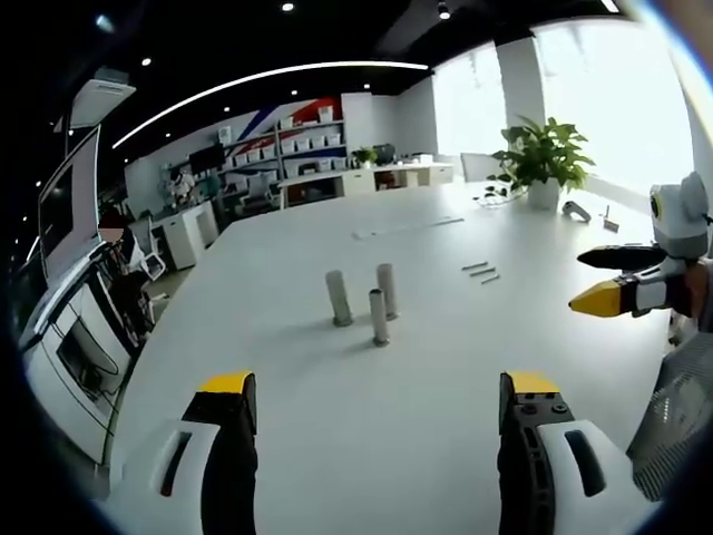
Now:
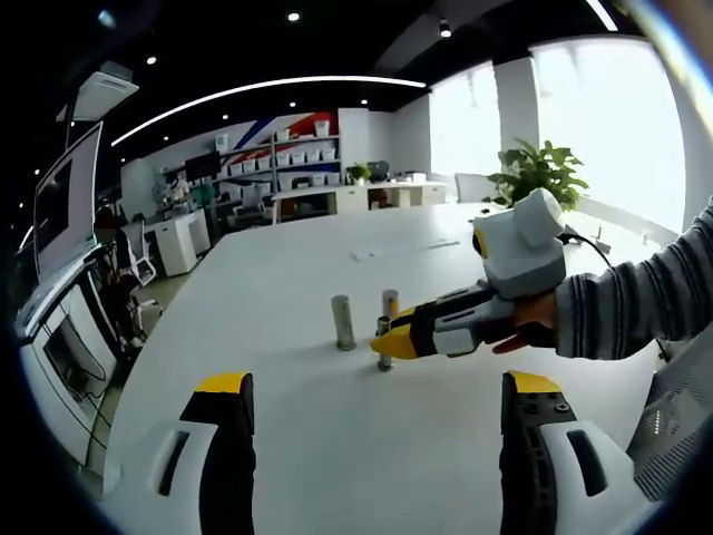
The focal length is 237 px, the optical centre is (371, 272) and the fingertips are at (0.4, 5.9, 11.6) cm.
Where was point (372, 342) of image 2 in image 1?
[368, 317]
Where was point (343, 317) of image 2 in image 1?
[339, 293]
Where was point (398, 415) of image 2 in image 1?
[393, 389]
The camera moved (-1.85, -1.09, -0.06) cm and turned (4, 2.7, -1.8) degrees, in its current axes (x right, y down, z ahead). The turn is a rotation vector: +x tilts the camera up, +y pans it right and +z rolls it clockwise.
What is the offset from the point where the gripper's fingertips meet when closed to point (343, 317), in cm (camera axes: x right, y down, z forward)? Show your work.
Match in image 1: (339, 293)
Lens distortion: small
Corrected for the turn = (339, 293) rotated by (-4, -2.7, 1.8) degrees = (326, 309)
Parallax in x = 326 - 343 = -17 px
Pixels from centre = 326 - 371 = -45 px
Depth = (focal length × move right - pixels from centre × move ahead) / parallax = (237 × (-1.85) - (-45) × (-0.06)) / (-17) = (-438.45 - 2.7) / (-17) = -441.15 / (-17) = 25.9 cm
Right of the camera = (x - centre x) × depth / focal length = (343 - 371) × 25.9 / 237 = -3.1 cm
Down from the camera = (y - centre y) × depth / focal length = (317 - 272) × 25.9 / 237 = 4.9 cm
From the fingertips = (right, down, depth) - fingertips = (-3.1, 4.9, 25.9) - (0.4, 5.9, 11.6) = (-3.5, -1.0, 14.3) cm
Between the fingers? no
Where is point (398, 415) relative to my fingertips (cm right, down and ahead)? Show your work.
Match in image 1: (393, 389)
Lens distortion: too large to triangulate
Depth by eye ≈ 18.3 cm
Right of the camera ≈ 2.4 cm
Down from the camera ≈ 12.7 cm
From the fingertips = (right, down, depth) - fingertips = (2.4, 12.7, 18.3) - (0.4, 5.9, 11.6) = (2.0, 6.8, 6.7) cm
Between the fingers? no
